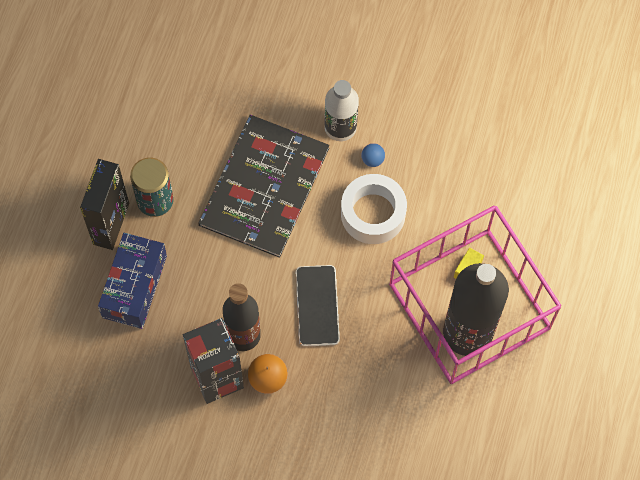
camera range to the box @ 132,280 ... 2.81 m
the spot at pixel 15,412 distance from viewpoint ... 2.79 m
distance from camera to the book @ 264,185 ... 2.93 m
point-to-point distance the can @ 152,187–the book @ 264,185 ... 0.22 m
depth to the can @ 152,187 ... 2.81 m
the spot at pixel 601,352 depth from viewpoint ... 2.84 m
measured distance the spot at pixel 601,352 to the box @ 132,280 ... 0.82 m
